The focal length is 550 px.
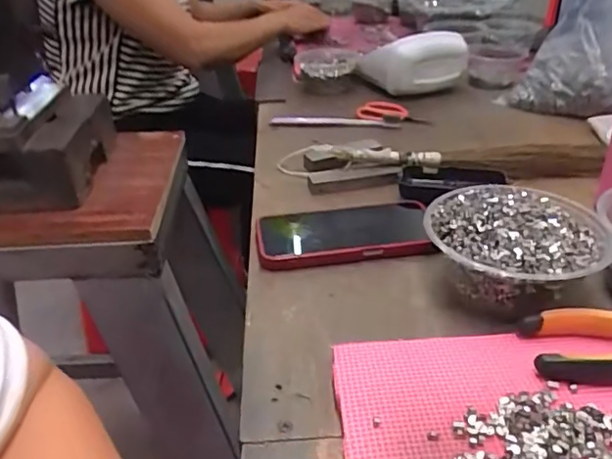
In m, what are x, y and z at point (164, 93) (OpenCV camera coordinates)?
(-0.296, -0.286, 1.158)

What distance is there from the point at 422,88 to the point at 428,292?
1.812 feet

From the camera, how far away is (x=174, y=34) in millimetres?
1048

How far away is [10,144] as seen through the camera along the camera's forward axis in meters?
0.606

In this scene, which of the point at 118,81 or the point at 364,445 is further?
the point at 118,81

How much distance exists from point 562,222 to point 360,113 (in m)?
0.461

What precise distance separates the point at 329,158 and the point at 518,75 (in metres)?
0.489

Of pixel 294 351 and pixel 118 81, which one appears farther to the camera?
pixel 118 81

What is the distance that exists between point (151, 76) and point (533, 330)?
0.956m

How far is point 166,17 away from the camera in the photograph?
3.376 ft

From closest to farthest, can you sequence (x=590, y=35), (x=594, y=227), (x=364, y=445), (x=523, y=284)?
(x=364, y=445)
(x=523, y=284)
(x=594, y=227)
(x=590, y=35)

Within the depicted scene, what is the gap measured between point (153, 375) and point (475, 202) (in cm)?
46.9

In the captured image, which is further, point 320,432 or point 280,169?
point 280,169

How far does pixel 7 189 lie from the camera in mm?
633

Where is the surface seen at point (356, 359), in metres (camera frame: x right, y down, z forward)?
(0.034, 0.087, 0.370)

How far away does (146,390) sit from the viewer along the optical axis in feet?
2.312

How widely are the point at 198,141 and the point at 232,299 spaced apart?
1.117 feet

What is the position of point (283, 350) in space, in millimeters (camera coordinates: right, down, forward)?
(-17, 90, 409)

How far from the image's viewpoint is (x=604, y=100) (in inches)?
30.55

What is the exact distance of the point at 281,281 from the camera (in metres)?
0.471

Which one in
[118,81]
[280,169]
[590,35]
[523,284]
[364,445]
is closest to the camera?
[364,445]

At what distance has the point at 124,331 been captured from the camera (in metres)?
0.683

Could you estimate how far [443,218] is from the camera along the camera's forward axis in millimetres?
438
